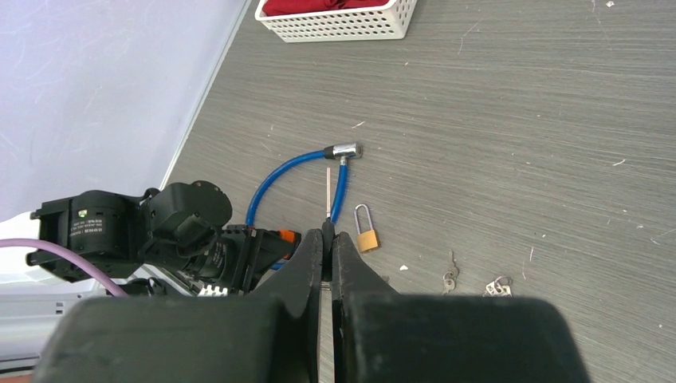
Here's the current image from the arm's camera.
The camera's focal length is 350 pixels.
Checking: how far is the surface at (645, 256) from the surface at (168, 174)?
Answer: I'd say 33.0 inches.
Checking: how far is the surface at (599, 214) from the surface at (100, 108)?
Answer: I'd say 34.8 inches.
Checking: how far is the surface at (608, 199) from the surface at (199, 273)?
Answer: I'd say 18.7 inches.
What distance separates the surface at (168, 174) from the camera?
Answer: I'd say 31.3 inches.
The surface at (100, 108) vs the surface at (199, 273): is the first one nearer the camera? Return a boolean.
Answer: False
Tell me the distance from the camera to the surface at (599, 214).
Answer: Close to 14.8 inches.
